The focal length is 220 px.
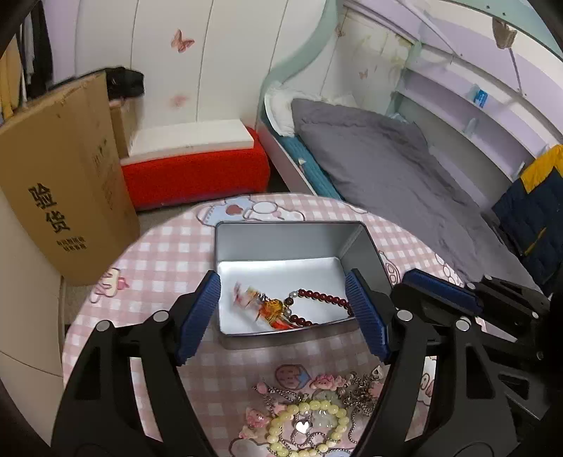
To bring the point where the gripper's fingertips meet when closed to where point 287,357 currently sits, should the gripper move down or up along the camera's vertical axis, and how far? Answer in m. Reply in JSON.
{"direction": "down", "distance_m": 0.091}

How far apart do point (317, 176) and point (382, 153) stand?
0.409 meters

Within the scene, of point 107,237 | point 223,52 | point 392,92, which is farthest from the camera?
point 392,92

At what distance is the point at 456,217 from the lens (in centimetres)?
76.4

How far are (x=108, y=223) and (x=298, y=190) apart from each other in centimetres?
77.4

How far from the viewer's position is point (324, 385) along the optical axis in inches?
5.81

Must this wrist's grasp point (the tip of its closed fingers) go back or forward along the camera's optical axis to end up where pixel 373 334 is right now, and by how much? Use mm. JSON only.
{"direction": "back", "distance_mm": 59}

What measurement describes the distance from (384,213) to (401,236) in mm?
408

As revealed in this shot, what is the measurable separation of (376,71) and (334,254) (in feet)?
5.371

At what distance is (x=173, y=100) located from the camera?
3.152ft

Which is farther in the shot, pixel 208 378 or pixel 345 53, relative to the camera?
pixel 345 53

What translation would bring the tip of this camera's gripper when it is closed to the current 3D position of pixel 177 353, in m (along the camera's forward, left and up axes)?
(-0.073, 0.036, -0.012)

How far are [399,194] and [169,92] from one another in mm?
1230

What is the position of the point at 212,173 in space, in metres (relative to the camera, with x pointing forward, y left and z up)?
(1.026, 0.348, 0.216)

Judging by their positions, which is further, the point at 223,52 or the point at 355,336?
the point at 223,52

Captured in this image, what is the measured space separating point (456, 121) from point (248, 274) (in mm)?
1660

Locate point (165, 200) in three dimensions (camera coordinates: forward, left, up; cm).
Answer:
(100.9, 60.4, 8.4)

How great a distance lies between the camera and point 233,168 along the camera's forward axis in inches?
41.65

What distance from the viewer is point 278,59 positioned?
1.015 m

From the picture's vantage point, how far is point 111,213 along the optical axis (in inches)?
23.16

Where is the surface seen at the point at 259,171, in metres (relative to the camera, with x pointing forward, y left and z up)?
(1.142, 0.127, 0.244)

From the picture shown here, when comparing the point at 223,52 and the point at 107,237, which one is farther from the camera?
the point at 223,52

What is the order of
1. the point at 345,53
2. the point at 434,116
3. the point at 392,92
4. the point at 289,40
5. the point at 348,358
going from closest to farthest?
the point at 348,358
the point at 289,40
the point at 345,53
the point at 434,116
the point at 392,92

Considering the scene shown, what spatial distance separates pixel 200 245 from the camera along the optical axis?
228 millimetres

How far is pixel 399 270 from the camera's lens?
10.27 inches

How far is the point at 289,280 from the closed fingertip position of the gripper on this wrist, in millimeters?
95

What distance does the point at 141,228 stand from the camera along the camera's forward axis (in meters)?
0.975
